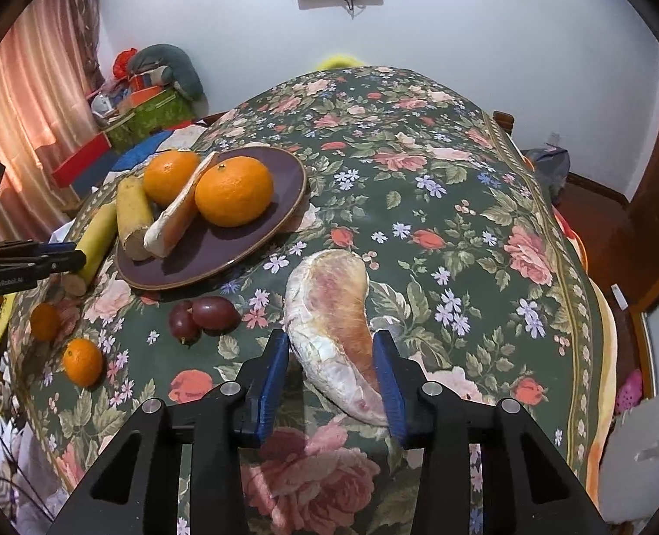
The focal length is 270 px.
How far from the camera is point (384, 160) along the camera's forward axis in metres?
0.246

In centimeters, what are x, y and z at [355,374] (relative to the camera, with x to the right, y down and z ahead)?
(1.1, 4.7, 11.1)

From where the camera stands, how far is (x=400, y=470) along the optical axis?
93mm

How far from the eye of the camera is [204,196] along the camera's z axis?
17.9cm

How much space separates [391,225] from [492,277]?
83 millimetres

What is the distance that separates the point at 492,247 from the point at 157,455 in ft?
0.734

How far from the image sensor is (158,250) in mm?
160

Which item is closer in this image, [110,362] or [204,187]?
[110,362]

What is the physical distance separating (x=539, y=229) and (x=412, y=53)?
1301 mm

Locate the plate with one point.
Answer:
(245,242)

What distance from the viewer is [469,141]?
0.326m

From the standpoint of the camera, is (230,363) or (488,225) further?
(488,225)

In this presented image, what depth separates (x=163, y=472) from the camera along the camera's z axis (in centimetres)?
4.4

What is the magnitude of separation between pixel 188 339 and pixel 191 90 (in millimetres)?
1735

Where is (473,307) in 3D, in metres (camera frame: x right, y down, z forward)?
(0.089, 0.025, 0.149)

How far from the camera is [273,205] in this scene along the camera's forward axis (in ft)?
0.691

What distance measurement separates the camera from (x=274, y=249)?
18.3 cm

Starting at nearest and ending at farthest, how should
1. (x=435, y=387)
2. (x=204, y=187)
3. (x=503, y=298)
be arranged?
1. (x=435, y=387)
2. (x=503, y=298)
3. (x=204, y=187)
